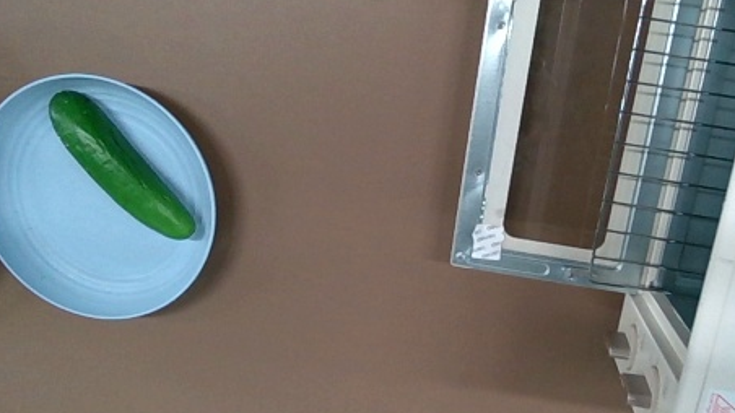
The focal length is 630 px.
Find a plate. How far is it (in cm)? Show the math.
Location: (56, 231)
Edges: (1, 104), (186, 289)
Apparent size = √((186 - 1)² + (289 - 104)²) = 262 px
Physical size ≈ 22.7 cm
Distance from the camera = focal length × physical size / apparent size = 630 × 22.7 / 262 = 54.6 cm
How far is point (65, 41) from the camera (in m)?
0.553
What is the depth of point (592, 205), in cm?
56.7
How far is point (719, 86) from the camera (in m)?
0.482
